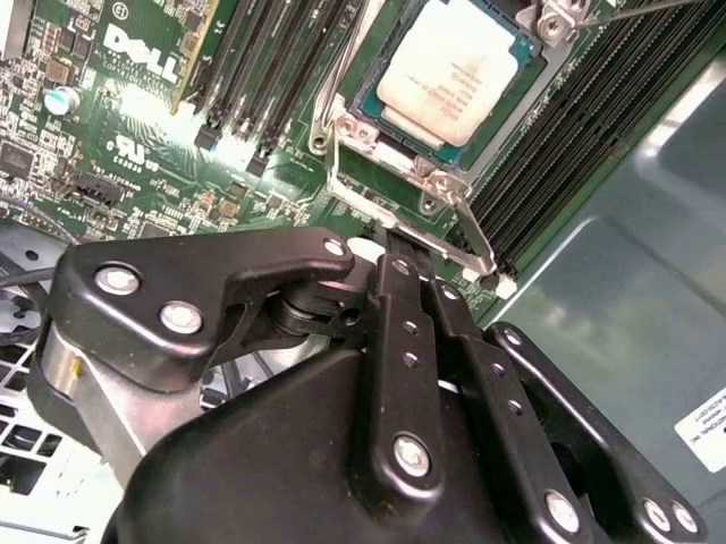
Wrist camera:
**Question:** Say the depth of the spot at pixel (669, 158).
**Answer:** 18.2 cm

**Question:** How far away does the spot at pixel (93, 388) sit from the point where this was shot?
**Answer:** 6.7 cm

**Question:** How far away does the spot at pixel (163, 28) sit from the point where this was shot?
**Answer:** 15.9 cm

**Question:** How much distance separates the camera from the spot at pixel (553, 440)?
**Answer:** 10.5 cm

